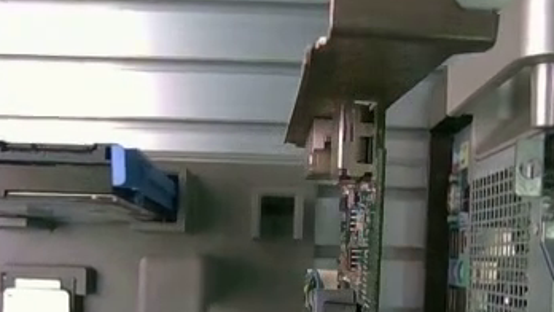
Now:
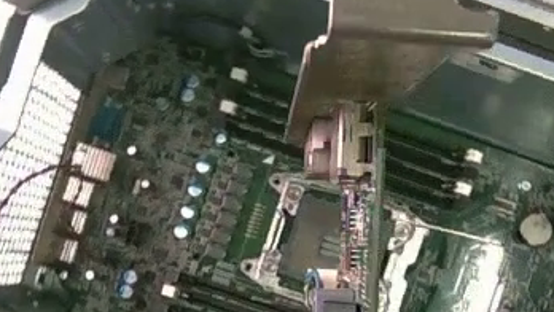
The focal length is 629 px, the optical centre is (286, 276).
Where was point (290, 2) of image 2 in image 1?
out of view
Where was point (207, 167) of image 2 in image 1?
out of view
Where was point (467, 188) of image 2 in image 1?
out of view
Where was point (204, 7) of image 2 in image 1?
out of view
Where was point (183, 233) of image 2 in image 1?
out of view
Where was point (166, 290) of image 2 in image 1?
out of view
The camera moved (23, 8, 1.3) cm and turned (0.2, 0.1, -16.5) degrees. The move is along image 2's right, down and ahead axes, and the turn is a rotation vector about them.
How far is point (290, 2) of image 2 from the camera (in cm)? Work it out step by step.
Same point in image 1: out of view, so can't triangulate
Depth ≈ 25.4 cm
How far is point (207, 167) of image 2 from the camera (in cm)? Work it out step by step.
Same point in image 1: out of view, so can't triangulate
Depth ≈ 37.5 cm
